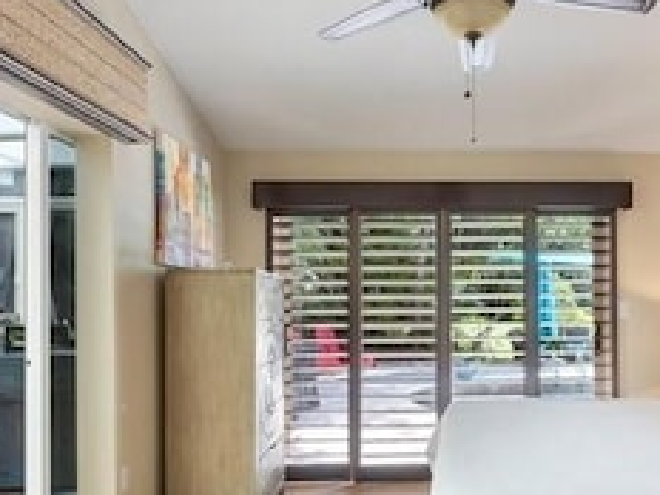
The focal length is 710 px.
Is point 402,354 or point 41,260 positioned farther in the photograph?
point 402,354

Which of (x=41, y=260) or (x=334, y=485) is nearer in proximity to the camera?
(x=41, y=260)

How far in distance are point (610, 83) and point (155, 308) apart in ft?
9.10

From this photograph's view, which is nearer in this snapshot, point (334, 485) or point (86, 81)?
point (86, 81)

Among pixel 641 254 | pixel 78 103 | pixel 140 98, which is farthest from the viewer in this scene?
pixel 641 254

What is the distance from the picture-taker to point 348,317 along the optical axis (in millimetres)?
4915

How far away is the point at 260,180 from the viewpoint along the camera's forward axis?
5.05m

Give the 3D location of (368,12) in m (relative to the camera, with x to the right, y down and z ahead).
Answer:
(0.16, -0.77, 2.45)

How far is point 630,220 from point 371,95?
200 cm

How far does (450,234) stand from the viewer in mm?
4853

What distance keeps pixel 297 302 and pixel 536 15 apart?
2.49m

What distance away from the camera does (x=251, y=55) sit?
155 inches

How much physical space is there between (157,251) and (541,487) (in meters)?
2.55

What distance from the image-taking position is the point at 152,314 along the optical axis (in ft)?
12.6

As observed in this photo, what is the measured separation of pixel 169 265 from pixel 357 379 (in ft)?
5.22

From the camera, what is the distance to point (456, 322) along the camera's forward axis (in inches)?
189

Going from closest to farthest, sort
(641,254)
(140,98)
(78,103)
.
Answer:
(78,103) → (140,98) → (641,254)

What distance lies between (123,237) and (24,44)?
1.07 metres

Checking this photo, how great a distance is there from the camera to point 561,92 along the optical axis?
4052mm

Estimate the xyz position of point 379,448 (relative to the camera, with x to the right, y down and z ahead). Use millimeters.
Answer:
(376, 1396, 4808)

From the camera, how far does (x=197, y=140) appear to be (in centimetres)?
454

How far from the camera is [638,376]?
4.60 meters

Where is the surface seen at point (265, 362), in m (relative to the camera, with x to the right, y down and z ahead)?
(-0.32, 0.66, 4.07)
